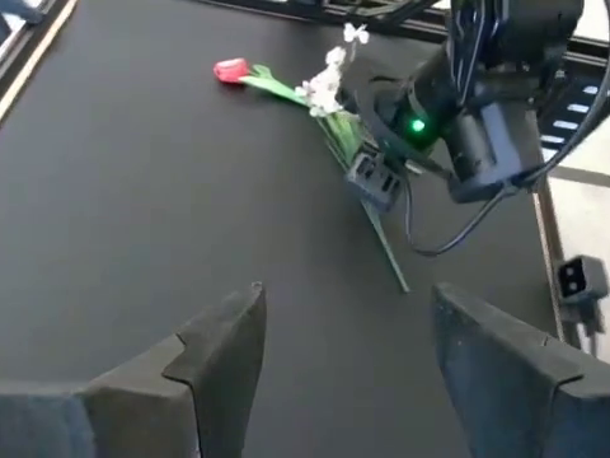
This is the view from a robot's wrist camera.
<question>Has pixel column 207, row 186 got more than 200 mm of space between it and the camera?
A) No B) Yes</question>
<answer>B)</answer>
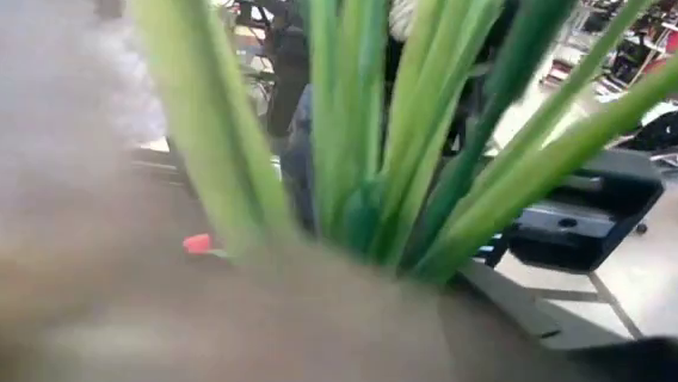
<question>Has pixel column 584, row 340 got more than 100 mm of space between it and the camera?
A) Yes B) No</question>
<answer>B)</answer>
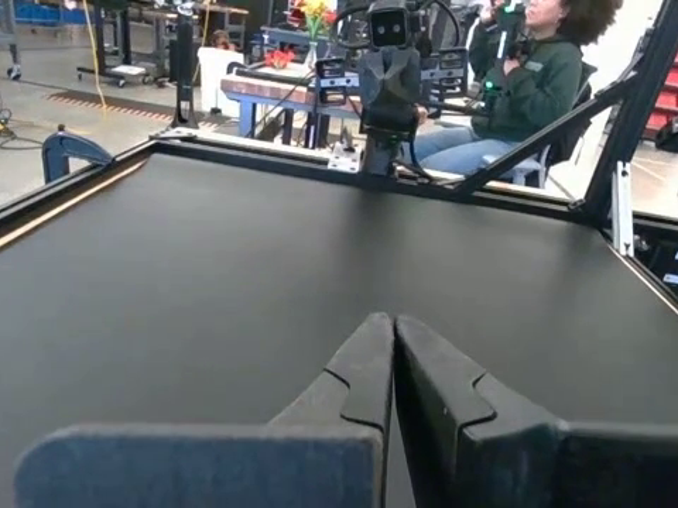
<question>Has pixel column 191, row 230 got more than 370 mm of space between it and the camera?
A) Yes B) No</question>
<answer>A)</answer>
